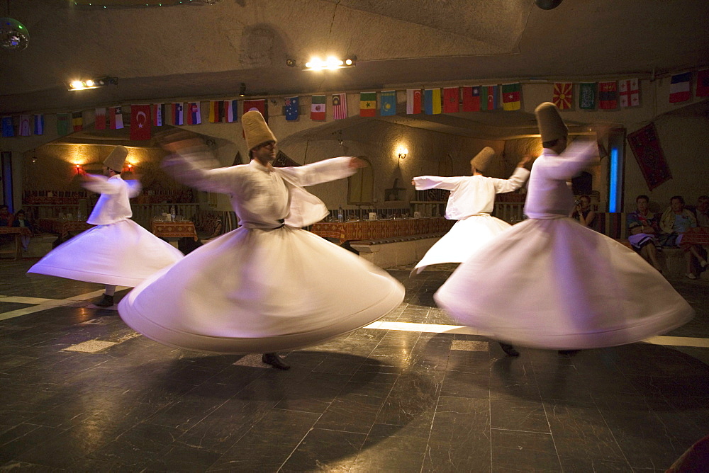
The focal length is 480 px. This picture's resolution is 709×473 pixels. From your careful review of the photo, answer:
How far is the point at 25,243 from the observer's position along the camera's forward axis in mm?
10969

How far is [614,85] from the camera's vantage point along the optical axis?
942 cm

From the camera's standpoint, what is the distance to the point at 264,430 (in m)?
2.60

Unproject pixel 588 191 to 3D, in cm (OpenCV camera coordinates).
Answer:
(785, -151, 1603)

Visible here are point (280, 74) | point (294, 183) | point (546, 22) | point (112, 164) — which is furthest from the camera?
point (280, 74)

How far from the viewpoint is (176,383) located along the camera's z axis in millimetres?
3330

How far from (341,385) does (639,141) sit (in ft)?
30.3

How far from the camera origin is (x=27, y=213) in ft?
47.2

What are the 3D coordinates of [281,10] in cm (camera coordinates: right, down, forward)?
(-135, -414, 875)

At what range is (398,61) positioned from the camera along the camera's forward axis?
8.88m

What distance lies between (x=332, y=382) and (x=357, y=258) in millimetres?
891

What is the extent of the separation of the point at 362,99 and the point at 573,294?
858 centimetres

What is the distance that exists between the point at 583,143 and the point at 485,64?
6.29 m

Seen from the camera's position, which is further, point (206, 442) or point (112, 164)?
point (112, 164)

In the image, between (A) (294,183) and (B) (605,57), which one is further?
(B) (605,57)

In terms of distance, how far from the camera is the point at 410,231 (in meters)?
10.4

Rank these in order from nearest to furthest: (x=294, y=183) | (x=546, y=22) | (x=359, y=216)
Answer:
(x=294, y=183)
(x=546, y=22)
(x=359, y=216)

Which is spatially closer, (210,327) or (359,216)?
(210,327)

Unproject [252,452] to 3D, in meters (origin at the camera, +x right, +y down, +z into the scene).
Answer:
(-0.51, 1.08, 2.38)

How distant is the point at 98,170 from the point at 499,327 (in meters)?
19.0

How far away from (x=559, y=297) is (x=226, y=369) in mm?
2403

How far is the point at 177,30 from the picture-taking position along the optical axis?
9375 millimetres

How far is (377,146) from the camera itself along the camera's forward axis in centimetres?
1375
